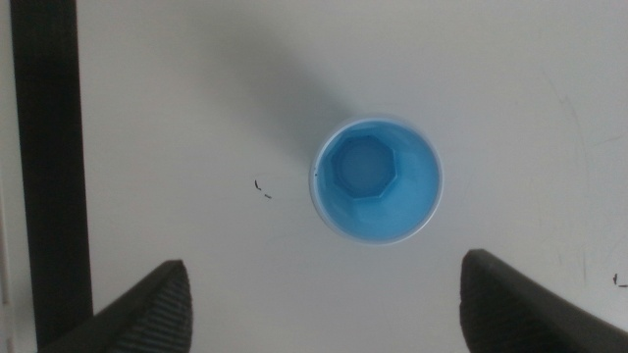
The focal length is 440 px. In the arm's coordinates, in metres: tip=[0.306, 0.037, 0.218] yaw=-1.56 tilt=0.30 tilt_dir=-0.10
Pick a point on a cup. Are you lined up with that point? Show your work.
Cup: pixel (378, 181)
Going straight down, the gripper lands at: (312, 202)
Error right in the image ≈ 0.046 m
Error up in the image ≈ 0.014 m
Image right, in the arm's axes = (cos(yaw), sin(yaw)) = (cos(-1.56), sin(-1.56)) = (0.011, -1.000)
Image up, in the arm's axes = (-sin(yaw), cos(yaw)) = (1.000, 0.011)
Move = error right × image right + error up × image up = 0.046 × (0.011, -1.000) + 0.014 × (1.000, 0.011) = (0.015, -0.046) m
Target = tip + move = (0.306, 0.037) + (0.015, -0.046) = (0.321, -0.009) m
Distance to move = √(0.015² + (-0.046)²) = 0.048 m
Lined up (within 0.02 m)? 0.048 ≥ 0.02, so no
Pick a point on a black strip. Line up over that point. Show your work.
Black strip: pixel (54, 167)
Going straight down, the gripper lands at: (312, 202)
Error right in the image ≈ -0.183 m
Error up in the image ≈ 0.032 m
Image right, in the arm's axes = (cos(yaw), sin(yaw)) = (cos(-1.56), sin(-1.56)) = (0.011, -1.000)
Image up, in the arm's axes = (-sin(yaw), cos(yaw)) = (1.000, 0.011)
Move = error right × image right + error up × image up = -0.183 × (0.011, -1.000) + 0.032 × (1.000, 0.011) = (0.030, 0.183) m
Target = tip + move = (0.306, 0.037) + (0.030, 0.183) = (0.336, 0.220) m
Distance to move = √(0.030² + 0.183²) = 0.185 m
Lined up already (within 0.02 m)? 0.185 ≥ 0.02, so no
